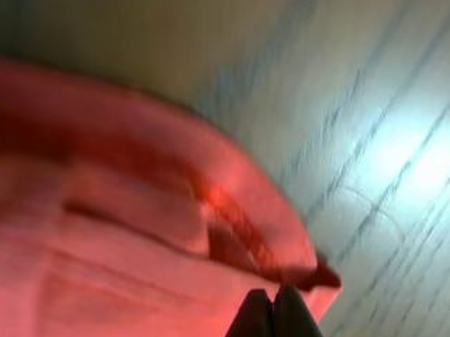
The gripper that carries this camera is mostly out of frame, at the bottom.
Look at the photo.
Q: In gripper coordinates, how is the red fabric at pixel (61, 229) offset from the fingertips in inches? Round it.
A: 2 to the left / 0 up / 1 forward
